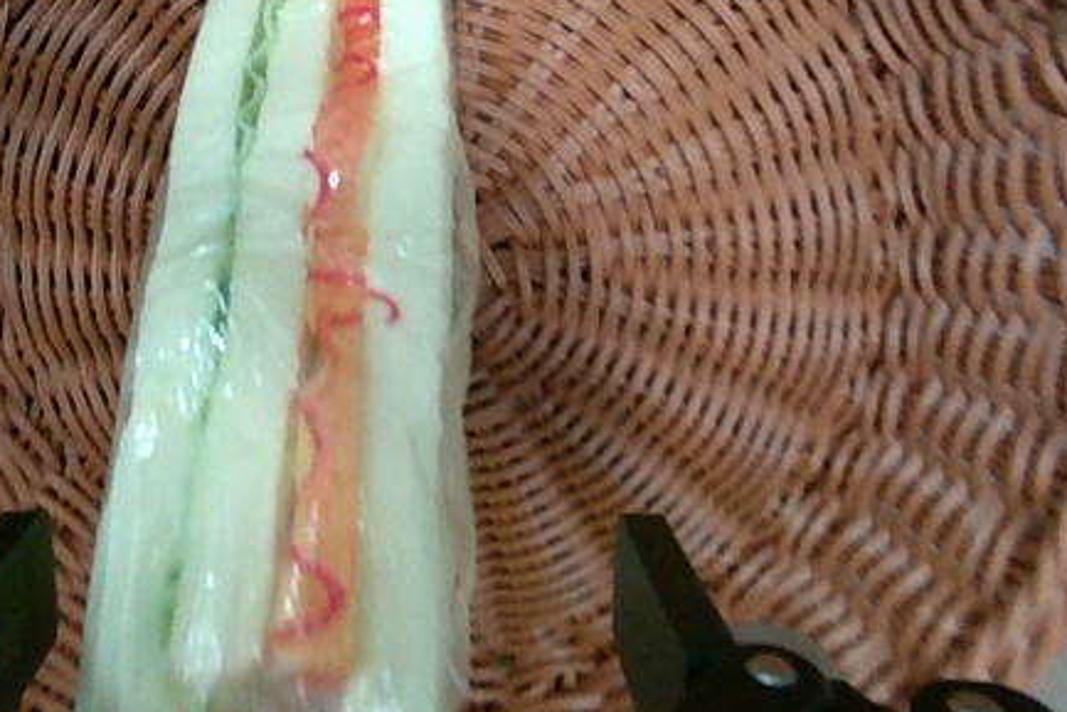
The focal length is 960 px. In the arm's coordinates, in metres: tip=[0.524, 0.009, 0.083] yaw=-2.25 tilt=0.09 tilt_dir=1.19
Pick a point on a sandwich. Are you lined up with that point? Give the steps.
Sandwich: at (296, 407)
Going straight down, the gripper lands at: (342, 528)
Error right in the picture ≈ -0.004 m
Error up in the picture ≈ 0.029 m
Picture right, in the arm's axes = (cos(yaw), sin(yaw)) = (cos(-2.25), sin(-2.25)) = (-0.628, -0.778)
Picture up, in the arm's axes = (-sin(yaw), cos(yaw)) = (0.778, -0.628)
Move = error right * picture right + error up * picture up = -0.004 * (-0.628, -0.778) + 0.029 * (0.778, -0.628) = (0.025, -0.015) m
Goal = tip + move = (0.524, 0.009) + (0.025, -0.015) = (0.549, -0.006) m
Distance to move = sqrt(0.025^2 + (-0.015)^2) = 0.029 m
Lined up (within 0.02 m)? 0.029 >= 0.02, so no
